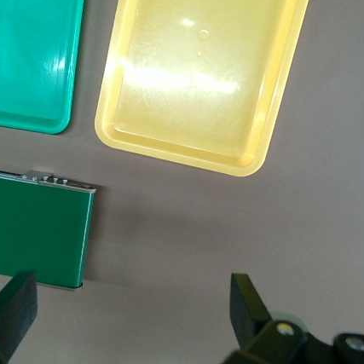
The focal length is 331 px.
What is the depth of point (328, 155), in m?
0.523
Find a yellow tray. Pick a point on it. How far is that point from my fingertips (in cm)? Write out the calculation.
Where the fingertips would meet: pixel (136, 280), depth ≈ 16.4 cm
Yellow tray: pixel (203, 57), depth ≈ 50.7 cm
Ahead = object depth − fingertip depth = 50.7 − 16.4 = 34.3 cm
Right of the fingertips ≈ 8.0 cm
Down from the fingertips ≈ -21.9 cm
Total distance = √(ahead² + right² + down²) = √(34.3² + 8.0² + (-21.9)²) = 41.5 cm
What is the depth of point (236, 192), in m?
0.536
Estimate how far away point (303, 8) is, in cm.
46.3
